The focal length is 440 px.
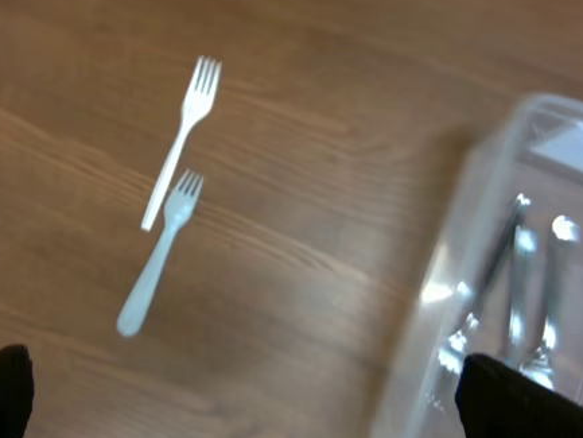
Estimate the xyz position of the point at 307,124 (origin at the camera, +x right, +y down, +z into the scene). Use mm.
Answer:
(14, -91, 425)

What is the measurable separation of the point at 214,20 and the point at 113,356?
337 mm

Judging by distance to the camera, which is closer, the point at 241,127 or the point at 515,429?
the point at 515,429

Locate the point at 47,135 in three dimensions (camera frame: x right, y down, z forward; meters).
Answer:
(-0.237, -0.081, 0.401)

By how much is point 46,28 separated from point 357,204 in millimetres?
356

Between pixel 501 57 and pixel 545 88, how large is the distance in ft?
0.171

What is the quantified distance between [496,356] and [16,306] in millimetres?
437

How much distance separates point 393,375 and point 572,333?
0.168m

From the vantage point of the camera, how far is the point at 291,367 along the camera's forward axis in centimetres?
39.4

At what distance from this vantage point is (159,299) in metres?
0.390

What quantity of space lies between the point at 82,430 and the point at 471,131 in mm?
453

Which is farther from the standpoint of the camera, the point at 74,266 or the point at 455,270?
the point at 455,270

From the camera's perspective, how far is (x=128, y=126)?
0.409m

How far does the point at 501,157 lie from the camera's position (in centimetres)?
43.6

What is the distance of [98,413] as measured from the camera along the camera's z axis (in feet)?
1.223

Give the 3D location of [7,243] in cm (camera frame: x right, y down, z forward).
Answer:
(-26.6, 2.3, 38.4)

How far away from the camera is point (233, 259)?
0.401 metres

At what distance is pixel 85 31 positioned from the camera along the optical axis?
418mm

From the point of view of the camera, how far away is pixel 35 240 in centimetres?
38.7

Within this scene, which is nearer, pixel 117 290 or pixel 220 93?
pixel 117 290

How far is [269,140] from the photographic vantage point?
41.9 cm

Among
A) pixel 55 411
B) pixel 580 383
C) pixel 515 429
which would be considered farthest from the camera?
pixel 580 383

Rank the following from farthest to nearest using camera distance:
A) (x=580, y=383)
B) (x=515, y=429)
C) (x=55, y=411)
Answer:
(x=580, y=383)
(x=55, y=411)
(x=515, y=429)
